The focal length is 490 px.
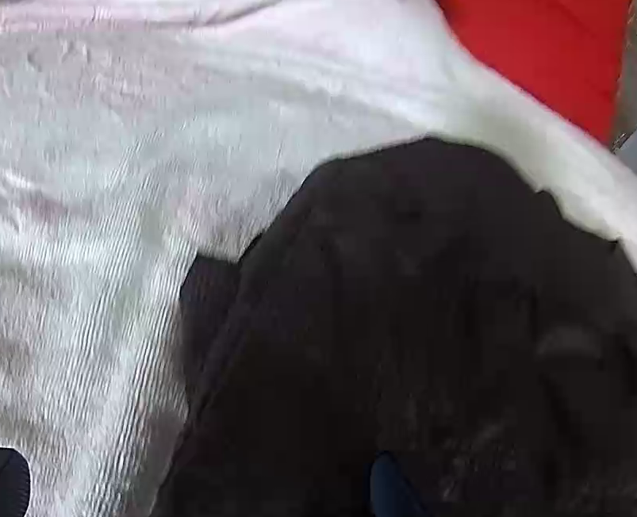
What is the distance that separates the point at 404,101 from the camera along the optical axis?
0.398m

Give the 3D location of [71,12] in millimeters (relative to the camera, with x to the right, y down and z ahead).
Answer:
(-190, -217, 336)

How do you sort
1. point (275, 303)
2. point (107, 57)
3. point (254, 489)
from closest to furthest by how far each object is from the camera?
point (254, 489)
point (275, 303)
point (107, 57)

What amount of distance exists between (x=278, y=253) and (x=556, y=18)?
0.770 m

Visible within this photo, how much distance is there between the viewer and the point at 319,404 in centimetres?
13.2

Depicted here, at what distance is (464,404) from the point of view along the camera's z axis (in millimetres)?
149

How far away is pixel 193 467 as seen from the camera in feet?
0.367

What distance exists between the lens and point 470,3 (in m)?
0.645

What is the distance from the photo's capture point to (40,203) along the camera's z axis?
0.194 meters

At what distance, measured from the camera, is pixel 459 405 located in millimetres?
147

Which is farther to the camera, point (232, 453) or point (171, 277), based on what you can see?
point (171, 277)

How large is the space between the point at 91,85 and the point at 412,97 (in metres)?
0.262

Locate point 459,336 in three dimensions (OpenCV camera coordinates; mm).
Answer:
(51, 26, 166)

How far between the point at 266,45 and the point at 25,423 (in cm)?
36.0

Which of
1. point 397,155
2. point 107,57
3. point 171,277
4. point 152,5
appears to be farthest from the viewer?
point 152,5

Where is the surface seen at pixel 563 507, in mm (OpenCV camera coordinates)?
(92, 81, 141)

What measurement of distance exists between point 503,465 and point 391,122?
27.7 cm

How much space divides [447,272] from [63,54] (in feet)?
0.934

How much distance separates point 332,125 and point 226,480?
0.264 metres

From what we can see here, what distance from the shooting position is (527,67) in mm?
655

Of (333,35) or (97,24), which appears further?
(333,35)

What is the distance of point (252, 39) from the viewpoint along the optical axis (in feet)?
1.304
